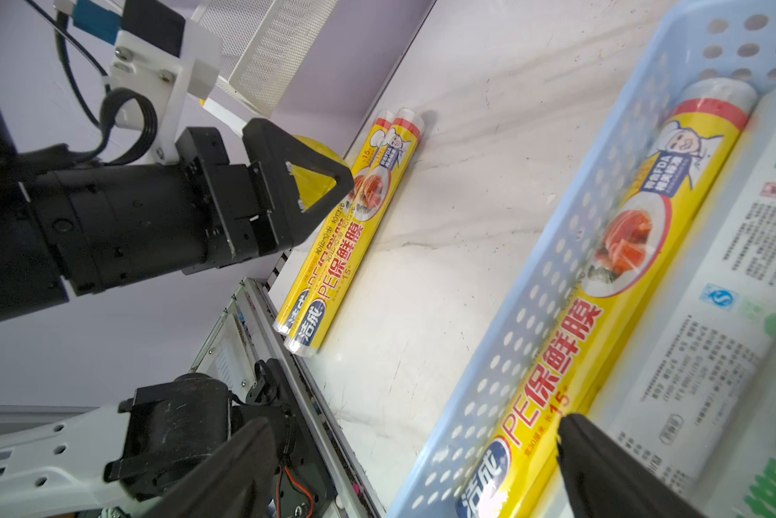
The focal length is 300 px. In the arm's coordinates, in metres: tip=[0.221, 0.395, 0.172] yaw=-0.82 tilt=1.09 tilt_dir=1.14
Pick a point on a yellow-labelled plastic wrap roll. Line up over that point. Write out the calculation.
Yellow-labelled plastic wrap roll: at (512, 474)
Spot straight below the gripper: (527, 436)
Gap right in the image ≈ -0.013 m
Gap up in the image ≈ -0.018 m
Image right, in the arm's axes = (cos(yaw), sin(yaw)) = (cos(-0.82), sin(-0.82)) = (0.682, -0.731)
Image up, in the arm's axes = (-sin(yaw), cos(yaw)) = (0.731, 0.682)
Move = gap right × image right + gap up × image up = -0.013 × (0.682, -0.731) + (-0.018) × (0.731, 0.682) = (-0.022, -0.003) m
Goal = tip + move = (0.221, 0.395) + (-0.022, -0.003) = (0.199, 0.392) m
Length of the move = √((-0.022)² + (-0.003)²) = 0.022 m
Lined up before moving (within 0.02 m)? 0.022 ≥ 0.02, so no
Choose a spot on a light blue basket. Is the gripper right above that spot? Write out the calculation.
Light blue basket: at (764, 41)
Spot straight below the gripper: (527, 436)
Gap right in the image ≈ 0.161 m
Gap up in the image ≈ 0.171 m
Image right, in the arm's axes = (cos(yaw), sin(yaw)) = (cos(-0.82), sin(-0.82)) = (0.682, -0.731)
Image up, in the arm's axes = (-sin(yaw), cos(yaw)) = (0.731, 0.682)
Move = gap right × image right + gap up × image up = 0.161 × (0.682, -0.731) + 0.171 × (0.731, 0.682) = (0.235, -0.001) m
Goal = tip + move = (0.221, 0.395) + (0.235, -0.001) = (0.456, 0.394) m
Length of the move = √(0.235² + (-0.001)²) = 0.235 m
Lined up (within 0.02 m)? 0.235 ≥ 0.02, so no
